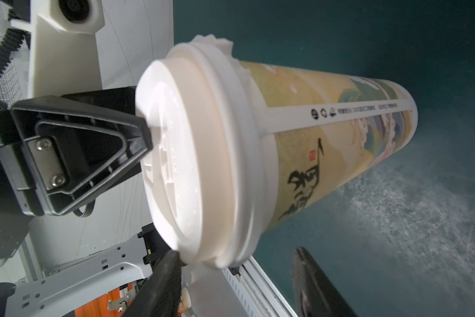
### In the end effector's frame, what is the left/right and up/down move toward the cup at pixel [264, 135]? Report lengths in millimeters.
right: 11 mm, then up: 55 mm

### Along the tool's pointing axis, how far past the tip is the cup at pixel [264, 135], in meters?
approx. 0.005 m

